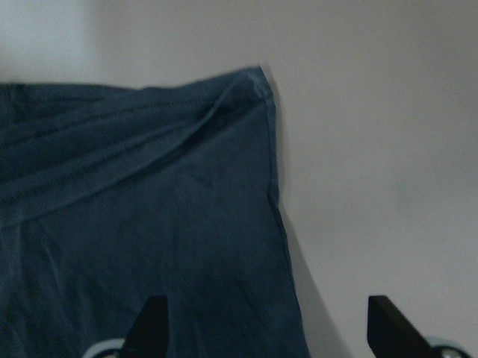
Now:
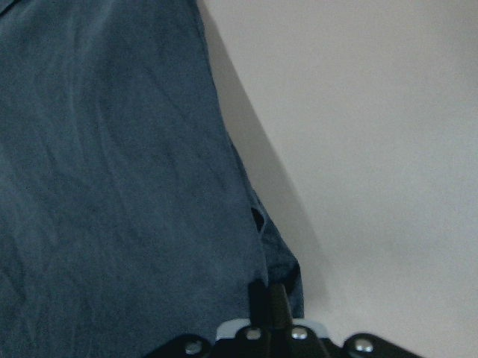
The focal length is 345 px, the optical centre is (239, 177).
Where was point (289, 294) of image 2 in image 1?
out of view
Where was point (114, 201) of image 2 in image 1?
out of view
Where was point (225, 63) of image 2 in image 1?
[301, 251]
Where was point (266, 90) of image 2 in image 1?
[339, 286]
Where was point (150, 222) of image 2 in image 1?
out of view
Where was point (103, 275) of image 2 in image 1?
out of view
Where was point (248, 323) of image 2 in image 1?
out of view
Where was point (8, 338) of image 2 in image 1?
out of view
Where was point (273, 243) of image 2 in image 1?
out of view
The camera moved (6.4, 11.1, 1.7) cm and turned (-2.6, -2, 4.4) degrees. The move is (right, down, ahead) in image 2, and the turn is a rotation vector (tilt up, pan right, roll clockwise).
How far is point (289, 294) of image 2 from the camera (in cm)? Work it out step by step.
In image 1: out of view, so can't triangulate
Estimated depth ≈ 17.2 cm
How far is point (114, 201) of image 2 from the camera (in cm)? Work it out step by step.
In image 1: out of view, so can't triangulate
Estimated depth ≈ 20.7 cm
